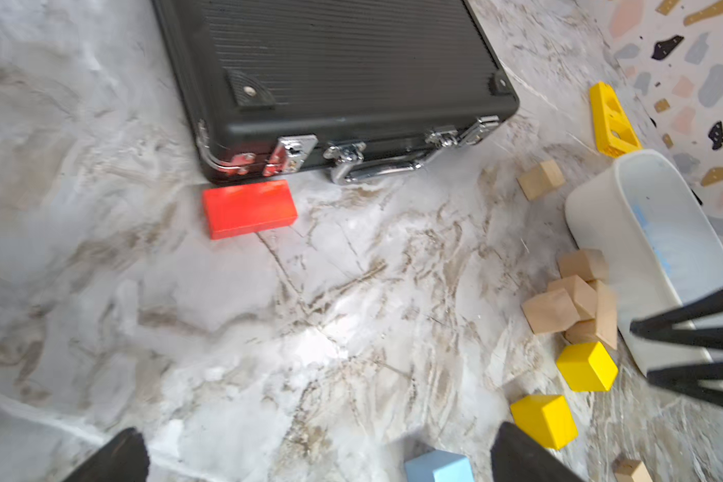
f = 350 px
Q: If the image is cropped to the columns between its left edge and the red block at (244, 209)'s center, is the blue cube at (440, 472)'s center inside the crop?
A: no
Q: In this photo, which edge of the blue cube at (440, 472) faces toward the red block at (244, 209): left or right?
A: left
